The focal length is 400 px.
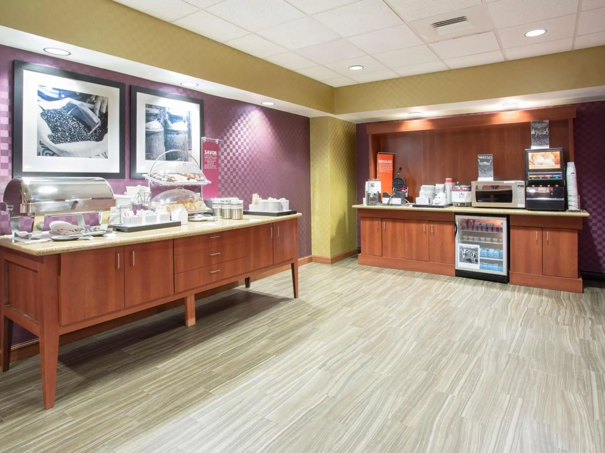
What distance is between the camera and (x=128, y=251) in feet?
9.66

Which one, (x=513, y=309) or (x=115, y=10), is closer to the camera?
(x=115, y=10)

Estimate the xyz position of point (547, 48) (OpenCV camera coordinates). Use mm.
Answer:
(2857, -2075, 4762)

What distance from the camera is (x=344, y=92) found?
21.3 feet

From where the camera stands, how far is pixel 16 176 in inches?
121

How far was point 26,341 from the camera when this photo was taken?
3185mm

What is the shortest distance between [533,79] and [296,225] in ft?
11.4

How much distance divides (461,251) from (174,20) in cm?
467

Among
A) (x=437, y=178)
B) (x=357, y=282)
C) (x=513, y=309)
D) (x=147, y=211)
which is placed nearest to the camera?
(x=147, y=211)

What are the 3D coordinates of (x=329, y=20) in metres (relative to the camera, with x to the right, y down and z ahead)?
(0.26, -1.96, 3.80)

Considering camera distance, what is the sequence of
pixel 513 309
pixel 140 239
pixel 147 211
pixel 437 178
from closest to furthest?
1. pixel 140 239
2. pixel 147 211
3. pixel 513 309
4. pixel 437 178

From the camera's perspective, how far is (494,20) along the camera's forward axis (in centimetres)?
389

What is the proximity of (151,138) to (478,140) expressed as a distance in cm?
490

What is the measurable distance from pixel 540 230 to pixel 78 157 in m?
5.35

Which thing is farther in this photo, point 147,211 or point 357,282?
point 357,282

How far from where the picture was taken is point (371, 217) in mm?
6523

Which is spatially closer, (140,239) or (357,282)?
(140,239)

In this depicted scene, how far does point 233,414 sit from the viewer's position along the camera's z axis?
93.7 inches

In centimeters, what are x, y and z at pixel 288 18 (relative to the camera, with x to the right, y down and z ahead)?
(-13, -195, 374)

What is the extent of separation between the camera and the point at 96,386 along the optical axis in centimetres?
270

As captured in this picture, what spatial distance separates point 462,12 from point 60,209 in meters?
3.83

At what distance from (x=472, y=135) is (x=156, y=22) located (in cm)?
490

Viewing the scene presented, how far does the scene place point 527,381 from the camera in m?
2.82
